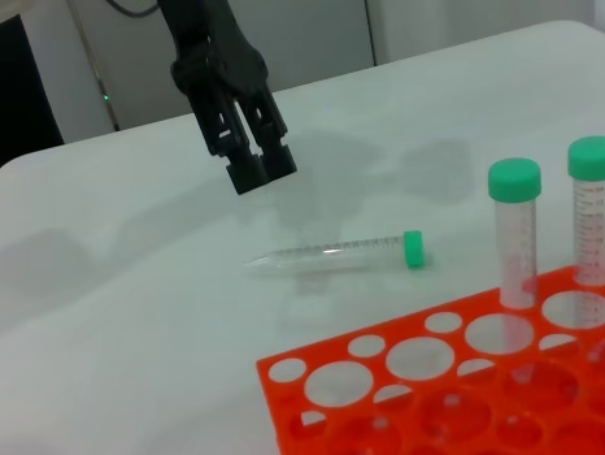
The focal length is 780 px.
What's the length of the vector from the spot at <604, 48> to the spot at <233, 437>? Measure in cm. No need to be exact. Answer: Straight line: 59 cm.
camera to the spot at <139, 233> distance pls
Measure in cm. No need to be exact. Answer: 62 cm or so.
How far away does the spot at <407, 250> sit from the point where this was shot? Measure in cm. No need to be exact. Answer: About 52 cm.
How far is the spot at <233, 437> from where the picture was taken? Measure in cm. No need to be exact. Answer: It's about 41 cm away.
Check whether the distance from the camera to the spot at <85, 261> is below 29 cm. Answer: no
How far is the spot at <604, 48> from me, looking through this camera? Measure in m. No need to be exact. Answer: It's 0.79 m away.
